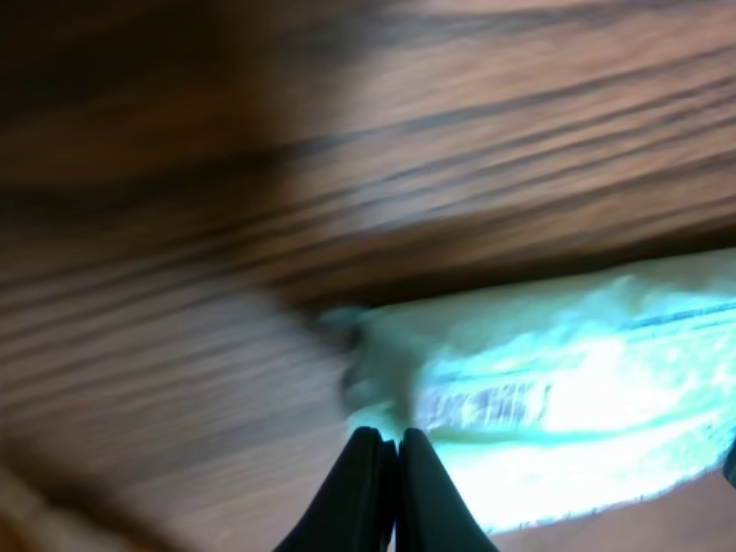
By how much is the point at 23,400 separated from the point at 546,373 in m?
0.096

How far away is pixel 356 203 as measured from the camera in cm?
8.0

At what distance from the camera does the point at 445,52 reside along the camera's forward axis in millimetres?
67

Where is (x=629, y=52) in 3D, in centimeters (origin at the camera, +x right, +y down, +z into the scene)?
(3.9, -3.3, 7.3)

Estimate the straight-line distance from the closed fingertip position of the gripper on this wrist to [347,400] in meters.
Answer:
0.019

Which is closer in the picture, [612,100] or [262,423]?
[612,100]

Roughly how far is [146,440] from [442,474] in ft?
0.219

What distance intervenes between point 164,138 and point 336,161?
0.024 m

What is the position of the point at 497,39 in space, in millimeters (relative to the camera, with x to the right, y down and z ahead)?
(18, -33, 68)

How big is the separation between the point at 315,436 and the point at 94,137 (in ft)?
0.264

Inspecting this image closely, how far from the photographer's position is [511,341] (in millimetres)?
89

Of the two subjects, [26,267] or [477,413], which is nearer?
[26,267]

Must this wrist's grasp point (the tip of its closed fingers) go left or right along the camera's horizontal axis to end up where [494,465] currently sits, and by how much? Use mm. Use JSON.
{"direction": "right", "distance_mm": 25}

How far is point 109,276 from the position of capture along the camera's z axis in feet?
0.259

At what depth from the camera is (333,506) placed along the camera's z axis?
6.4 cm

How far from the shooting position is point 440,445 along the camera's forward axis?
0.100 m

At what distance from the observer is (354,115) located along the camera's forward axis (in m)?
0.071

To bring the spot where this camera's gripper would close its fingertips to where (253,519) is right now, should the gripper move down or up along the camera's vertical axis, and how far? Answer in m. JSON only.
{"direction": "down", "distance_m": 0.033}

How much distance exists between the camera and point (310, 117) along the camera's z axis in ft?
0.228

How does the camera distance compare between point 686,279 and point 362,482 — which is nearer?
point 362,482

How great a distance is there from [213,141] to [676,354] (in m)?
0.091

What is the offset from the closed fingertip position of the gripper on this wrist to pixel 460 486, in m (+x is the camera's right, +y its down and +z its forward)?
(0.018, 0.012, 0.013)

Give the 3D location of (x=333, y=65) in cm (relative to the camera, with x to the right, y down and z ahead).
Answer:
(-0.4, -2.8, 6.6)

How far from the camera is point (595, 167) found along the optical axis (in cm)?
8.5

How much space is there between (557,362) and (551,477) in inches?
1.41
